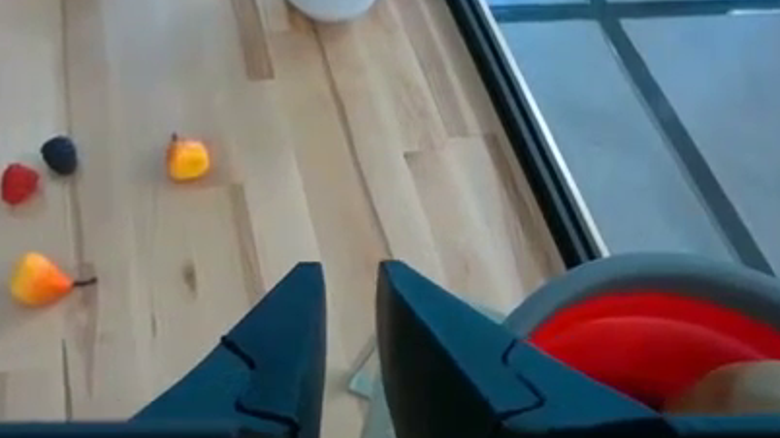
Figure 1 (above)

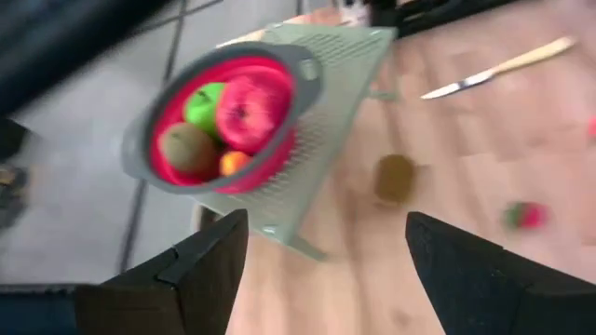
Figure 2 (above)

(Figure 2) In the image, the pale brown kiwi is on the left.
